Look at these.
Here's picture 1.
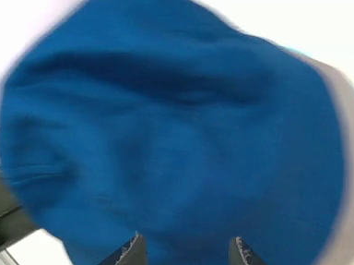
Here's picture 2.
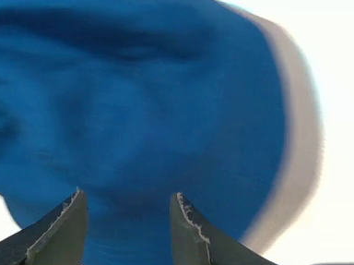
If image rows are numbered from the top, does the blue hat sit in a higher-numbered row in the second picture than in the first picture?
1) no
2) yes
1)
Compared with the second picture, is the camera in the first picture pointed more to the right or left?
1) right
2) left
2)
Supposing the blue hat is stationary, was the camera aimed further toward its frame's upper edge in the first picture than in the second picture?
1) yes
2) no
1)
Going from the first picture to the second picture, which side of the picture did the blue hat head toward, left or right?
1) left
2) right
1)
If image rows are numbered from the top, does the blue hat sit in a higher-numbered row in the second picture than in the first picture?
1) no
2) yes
1)
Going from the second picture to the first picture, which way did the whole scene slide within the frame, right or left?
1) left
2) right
2)
